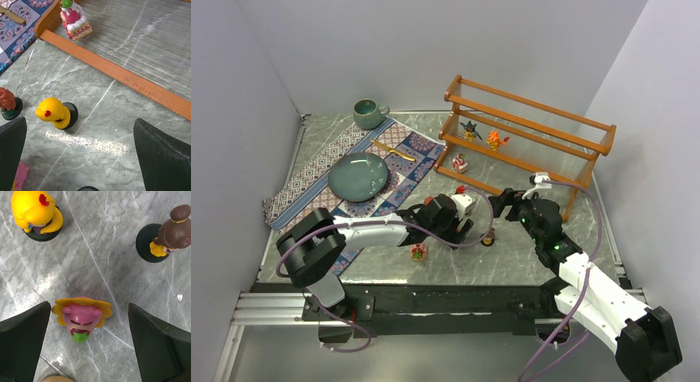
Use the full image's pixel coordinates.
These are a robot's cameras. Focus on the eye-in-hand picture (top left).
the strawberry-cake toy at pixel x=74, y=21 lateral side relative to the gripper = left
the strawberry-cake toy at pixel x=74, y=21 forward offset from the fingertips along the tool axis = 222 millimeters
